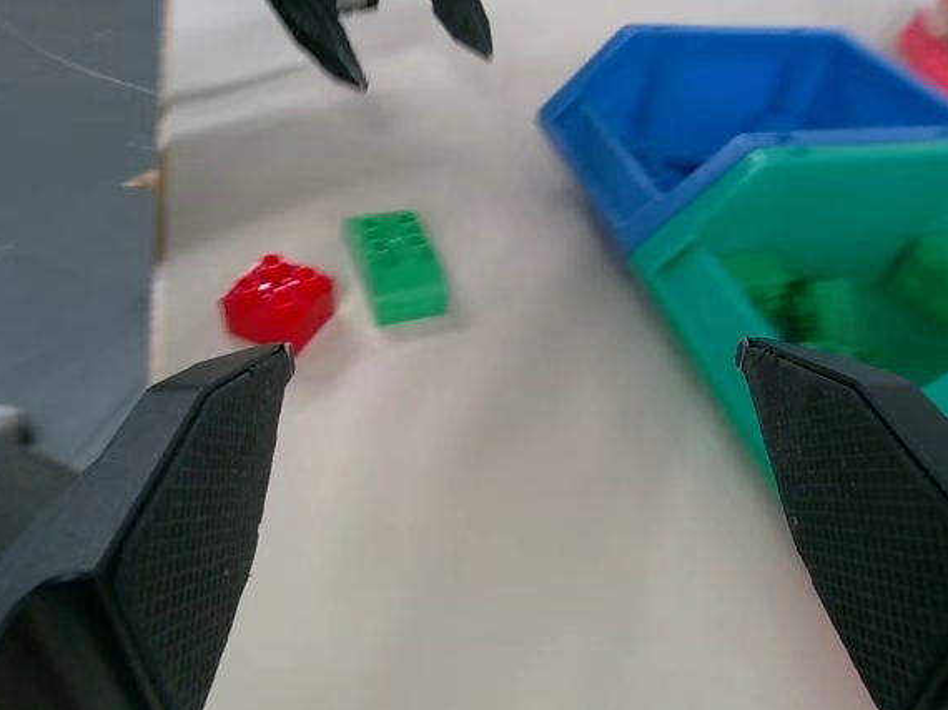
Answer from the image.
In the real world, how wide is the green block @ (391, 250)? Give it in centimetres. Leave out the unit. 3.2
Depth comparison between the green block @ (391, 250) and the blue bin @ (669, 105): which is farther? blue bin
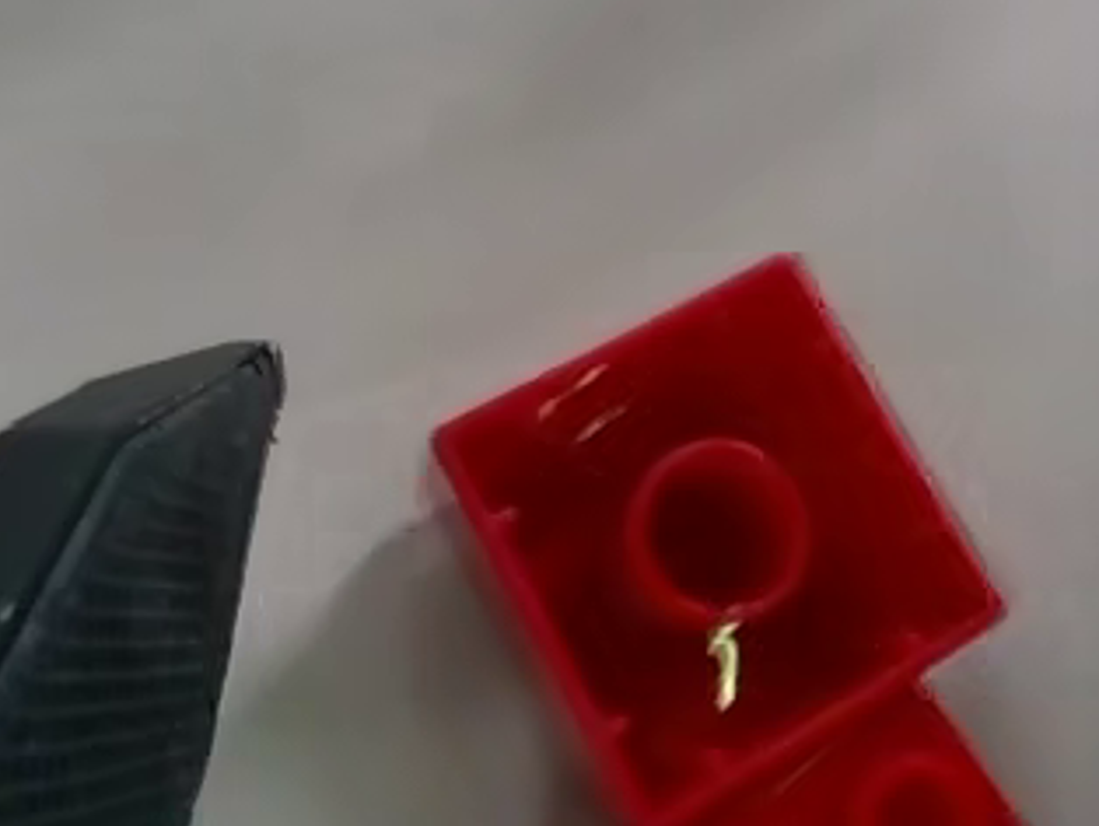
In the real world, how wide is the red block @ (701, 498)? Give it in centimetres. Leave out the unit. 3.2
